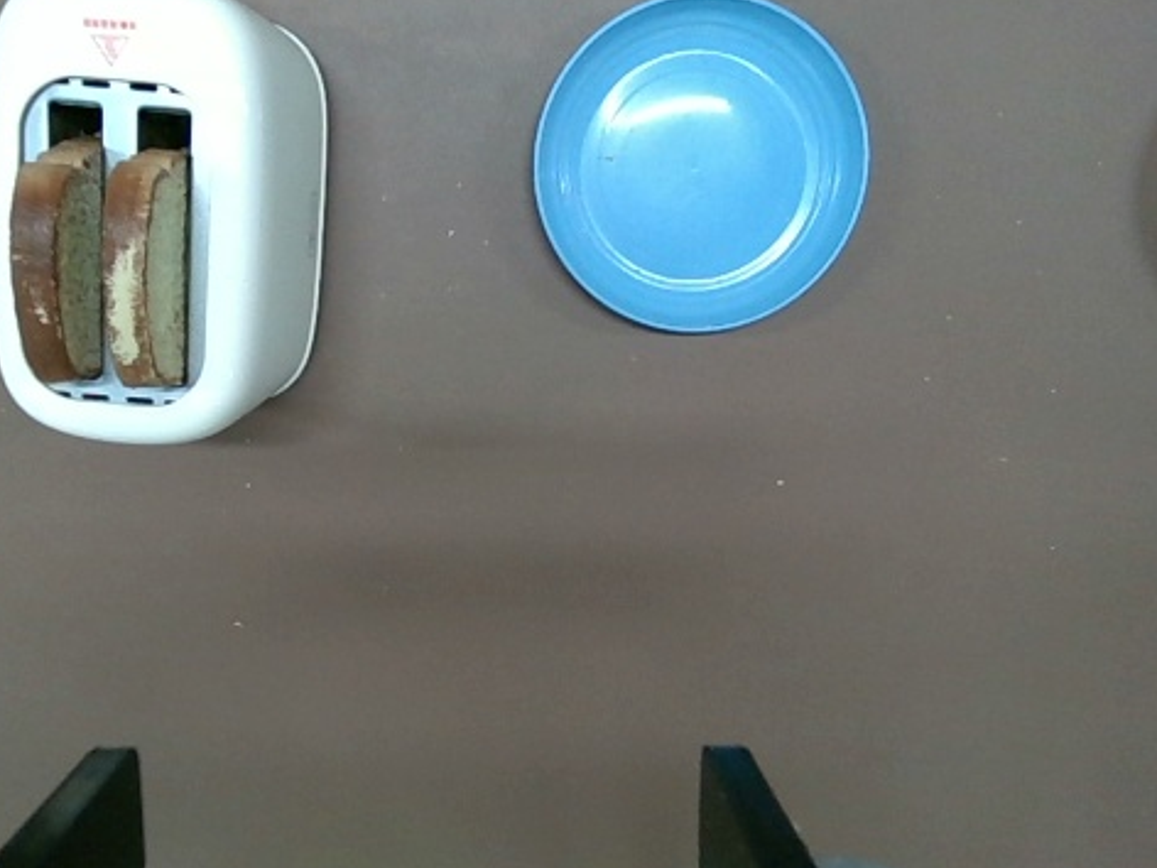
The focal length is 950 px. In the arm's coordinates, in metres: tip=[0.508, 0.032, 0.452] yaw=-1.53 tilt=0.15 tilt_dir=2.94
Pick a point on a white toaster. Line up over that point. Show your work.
White toaster: pixel (256, 177)
Where the gripper would land: (493, 337)
Error right in the picture: about -0.105 m
Error up in the picture: about 0.102 m
Picture right, in the arm's axes = (cos(yaw), sin(yaw)) = (cos(-1.53), sin(-1.53)) = (0.041, -0.999)
Picture up, in the arm's axes = (-sin(yaw), cos(yaw)) = (0.999, 0.041)
Move = error right * picture right + error up * picture up = -0.105 * (0.041, -0.999) + 0.102 * (0.999, 0.041) = (0.098, 0.109) m
Goal = tip + move = (0.508, 0.032) + (0.098, 0.109) = (0.606, 0.141) m
Distance to move = sqrt(0.098^2 + 0.109^2) = 0.147 m
Lined up before moving (within 0.02 m)? 0.147 >= 0.02, so no
